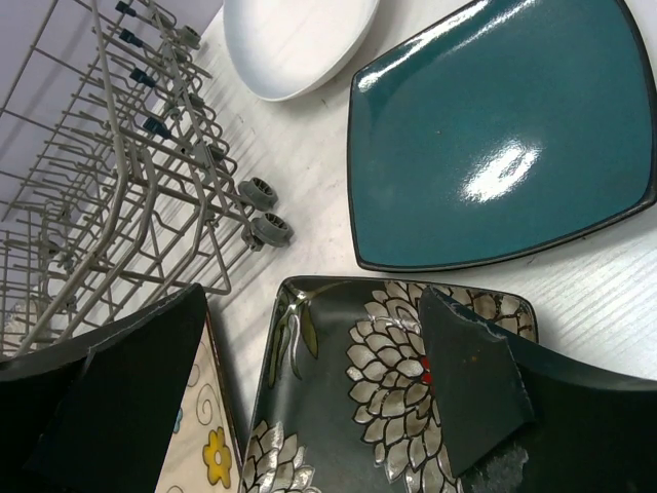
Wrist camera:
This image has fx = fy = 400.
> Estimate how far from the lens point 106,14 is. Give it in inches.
21.1in
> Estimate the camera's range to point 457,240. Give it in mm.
242mm
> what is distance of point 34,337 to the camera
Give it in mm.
283mm
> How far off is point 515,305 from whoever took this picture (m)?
0.204m
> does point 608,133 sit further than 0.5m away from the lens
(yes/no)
No
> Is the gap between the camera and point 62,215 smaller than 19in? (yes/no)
No
